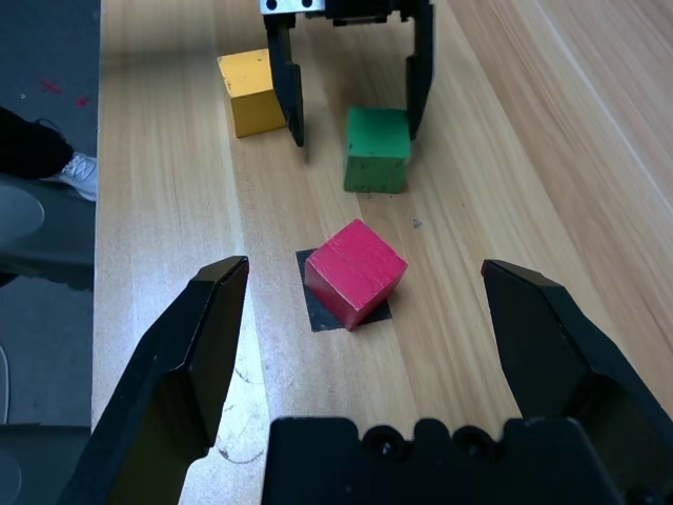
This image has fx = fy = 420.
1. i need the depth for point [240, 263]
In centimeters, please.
Roughly 12.1cm
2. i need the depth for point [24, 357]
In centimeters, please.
Roughly 94.3cm
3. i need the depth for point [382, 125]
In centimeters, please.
Roughly 27.3cm
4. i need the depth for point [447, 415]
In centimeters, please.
Roughly 22.3cm
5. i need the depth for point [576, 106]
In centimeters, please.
Roughly 33.8cm
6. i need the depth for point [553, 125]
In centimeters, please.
Roughly 32.7cm
